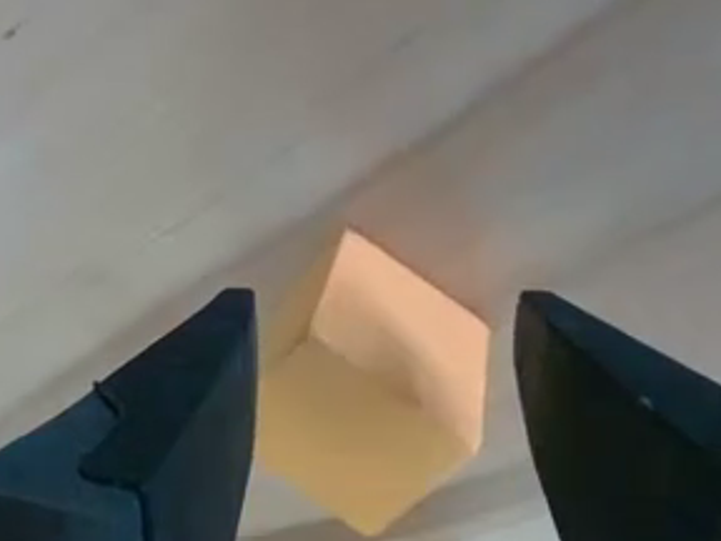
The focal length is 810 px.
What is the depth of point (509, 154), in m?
0.121
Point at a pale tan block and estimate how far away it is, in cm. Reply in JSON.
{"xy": [366, 391], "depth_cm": 11.1}
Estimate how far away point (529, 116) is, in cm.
11.8
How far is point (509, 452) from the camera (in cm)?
15.1
